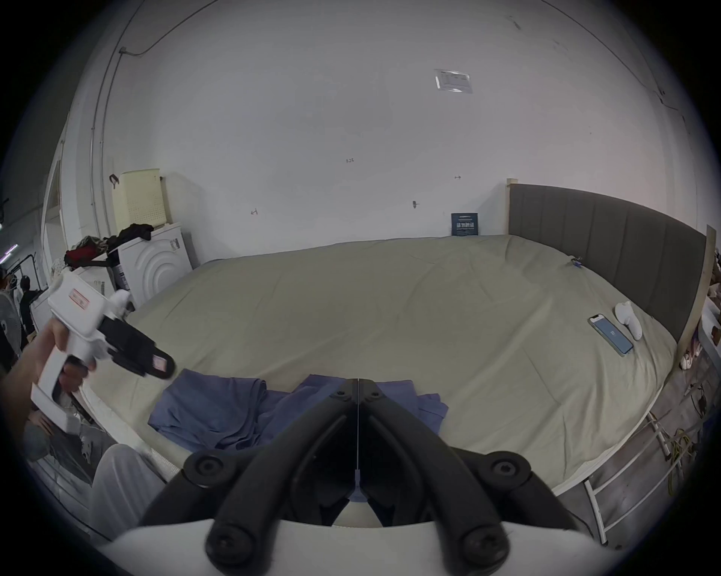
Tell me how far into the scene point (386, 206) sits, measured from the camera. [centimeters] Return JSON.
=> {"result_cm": 114.4}
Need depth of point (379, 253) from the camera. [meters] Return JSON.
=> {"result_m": 0.886}
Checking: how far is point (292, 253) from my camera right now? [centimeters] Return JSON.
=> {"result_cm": 107.8}
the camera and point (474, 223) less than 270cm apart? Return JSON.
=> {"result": true}
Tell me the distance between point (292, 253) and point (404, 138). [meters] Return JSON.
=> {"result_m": 0.885}
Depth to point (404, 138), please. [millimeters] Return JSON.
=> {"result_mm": 971}
